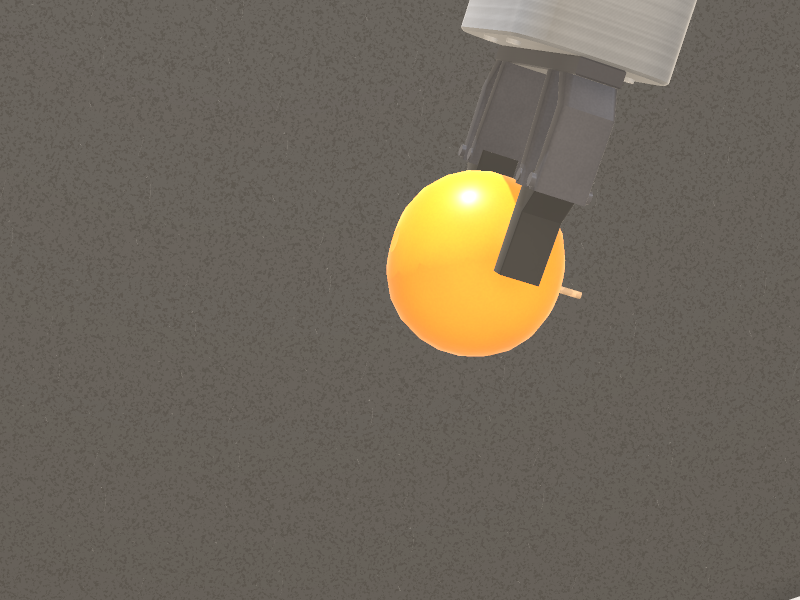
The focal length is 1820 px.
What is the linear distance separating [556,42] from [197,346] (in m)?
2.29

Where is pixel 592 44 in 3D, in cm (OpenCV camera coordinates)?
(6.0, -8.0, 57.2)

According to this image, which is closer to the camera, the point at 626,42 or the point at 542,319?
the point at 626,42

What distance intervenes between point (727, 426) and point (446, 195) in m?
2.39

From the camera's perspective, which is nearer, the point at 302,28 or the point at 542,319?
the point at 542,319

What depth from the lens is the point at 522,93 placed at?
2.156 feet

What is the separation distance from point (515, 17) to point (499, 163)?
3.48 inches

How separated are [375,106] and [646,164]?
1.431 ft

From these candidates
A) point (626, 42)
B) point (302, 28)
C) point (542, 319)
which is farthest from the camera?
point (302, 28)

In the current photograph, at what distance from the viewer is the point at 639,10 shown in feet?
1.88

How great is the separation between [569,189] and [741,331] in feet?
7.84

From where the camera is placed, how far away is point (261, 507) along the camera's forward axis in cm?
287.9

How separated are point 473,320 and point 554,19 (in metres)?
0.10

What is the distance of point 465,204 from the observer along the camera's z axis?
0.61 metres

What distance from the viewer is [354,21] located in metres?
2.78

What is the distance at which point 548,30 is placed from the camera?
572mm

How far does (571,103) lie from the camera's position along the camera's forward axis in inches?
22.52

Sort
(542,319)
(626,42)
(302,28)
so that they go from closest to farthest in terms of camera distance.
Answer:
(626,42) < (542,319) < (302,28)

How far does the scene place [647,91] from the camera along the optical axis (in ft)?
9.32

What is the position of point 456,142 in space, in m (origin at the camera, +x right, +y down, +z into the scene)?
(0.087, -0.244, 2.824)

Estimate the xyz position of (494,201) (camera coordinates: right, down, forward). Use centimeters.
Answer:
(3.2, -3.3, 61.0)

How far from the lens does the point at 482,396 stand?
2.89 meters

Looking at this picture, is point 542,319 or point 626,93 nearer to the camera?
point 542,319
